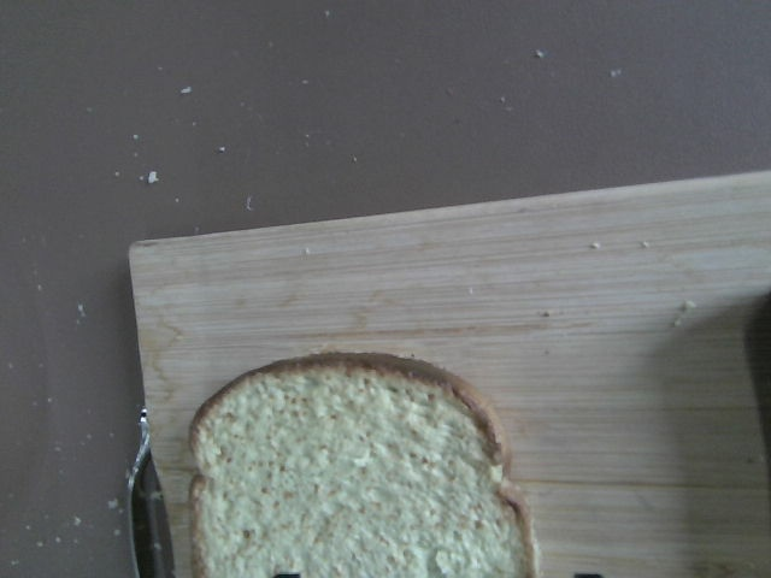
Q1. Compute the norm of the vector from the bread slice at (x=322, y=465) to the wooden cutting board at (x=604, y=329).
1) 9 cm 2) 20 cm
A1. 1

